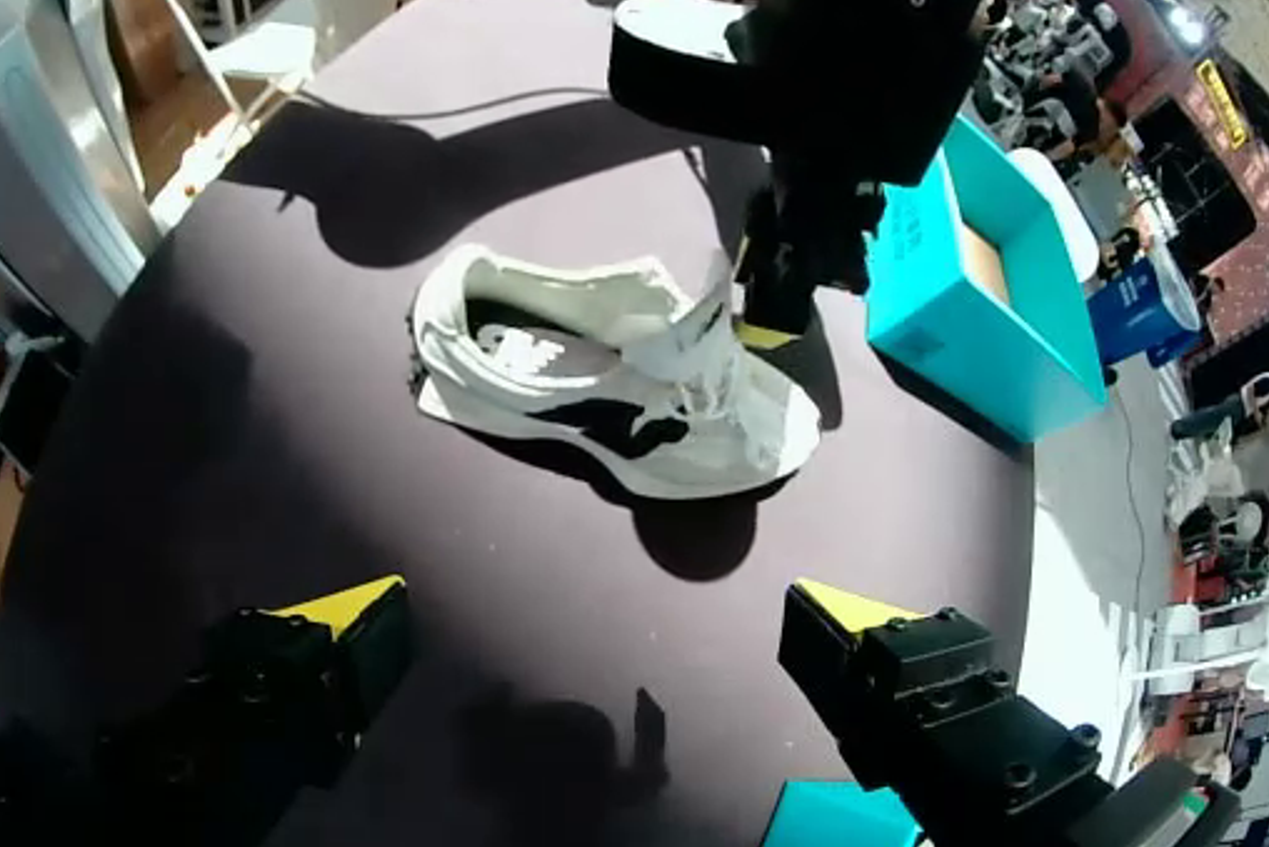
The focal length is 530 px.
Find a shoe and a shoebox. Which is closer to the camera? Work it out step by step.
Shoe: pixel (690, 408), depth ~ 30.5 cm
Shoebox: pixel (977, 306), depth ~ 37.5 cm
Depths: 30.5 < 37.5
Closer to the camera: shoe
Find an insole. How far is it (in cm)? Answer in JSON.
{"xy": [533, 346], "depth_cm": 33.8}
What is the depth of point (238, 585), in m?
0.267
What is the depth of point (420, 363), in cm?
35.6
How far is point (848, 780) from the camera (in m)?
0.320
